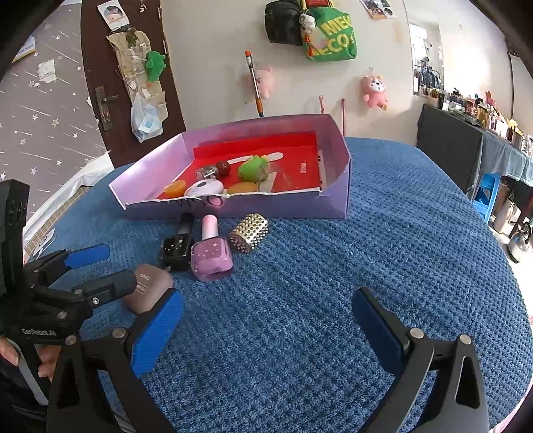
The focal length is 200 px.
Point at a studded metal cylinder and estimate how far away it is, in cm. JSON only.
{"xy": [245, 238], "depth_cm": 17.4}
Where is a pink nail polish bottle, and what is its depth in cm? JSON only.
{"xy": [212, 259], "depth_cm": 16.4}
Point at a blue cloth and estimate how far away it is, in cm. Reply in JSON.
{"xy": [267, 349], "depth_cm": 11.9}
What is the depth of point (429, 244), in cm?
15.5
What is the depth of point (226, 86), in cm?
116.4
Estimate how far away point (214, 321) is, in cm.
14.1
